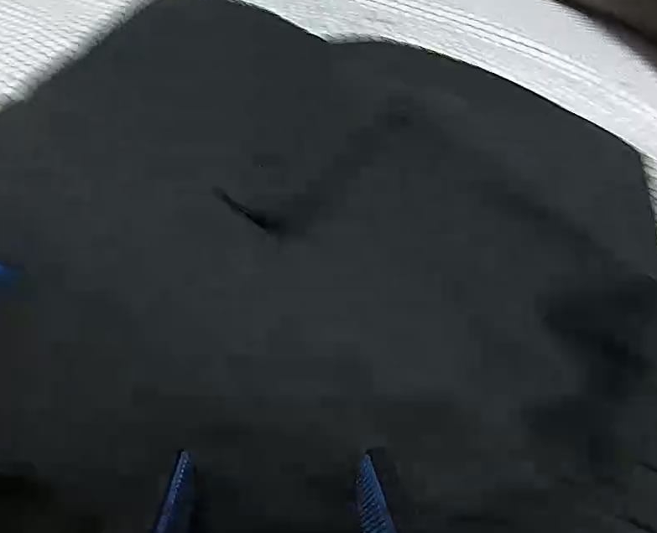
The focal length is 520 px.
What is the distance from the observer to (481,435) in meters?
0.146

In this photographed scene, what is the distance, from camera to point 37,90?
0.774ft

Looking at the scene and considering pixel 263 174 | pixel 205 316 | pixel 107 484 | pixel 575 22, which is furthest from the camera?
pixel 575 22

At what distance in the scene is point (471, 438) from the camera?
0.477 ft

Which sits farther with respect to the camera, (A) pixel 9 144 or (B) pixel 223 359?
(A) pixel 9 144

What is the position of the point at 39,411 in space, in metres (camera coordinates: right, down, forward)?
(-0.083, 0.040, 0.127)

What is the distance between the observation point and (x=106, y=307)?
15.4 cm

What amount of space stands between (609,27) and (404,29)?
0.328 meters

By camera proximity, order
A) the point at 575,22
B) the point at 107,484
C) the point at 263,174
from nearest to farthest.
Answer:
1. the point at 107,484
2. the point at 263,174
3. the point at 575,22

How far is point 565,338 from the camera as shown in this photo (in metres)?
0.176

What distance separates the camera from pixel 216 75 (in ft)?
0.838

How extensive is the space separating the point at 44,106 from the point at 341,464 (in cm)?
22.2

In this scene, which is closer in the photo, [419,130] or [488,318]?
[488,318]

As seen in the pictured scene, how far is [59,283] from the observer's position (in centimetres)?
15.6

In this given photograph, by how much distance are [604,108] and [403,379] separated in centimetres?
31.7

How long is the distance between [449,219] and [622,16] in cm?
48.7

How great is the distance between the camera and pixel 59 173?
19.3 centimetres

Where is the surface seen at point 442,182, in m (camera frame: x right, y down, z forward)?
(0.050, -0.037, 0.219)

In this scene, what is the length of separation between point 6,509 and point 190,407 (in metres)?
0.061

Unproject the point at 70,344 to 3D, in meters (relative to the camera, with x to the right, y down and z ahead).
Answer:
(-0.079, 0.023, 0.143)

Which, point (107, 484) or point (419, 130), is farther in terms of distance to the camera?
point (419, 130)

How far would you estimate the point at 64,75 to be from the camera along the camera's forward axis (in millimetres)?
248
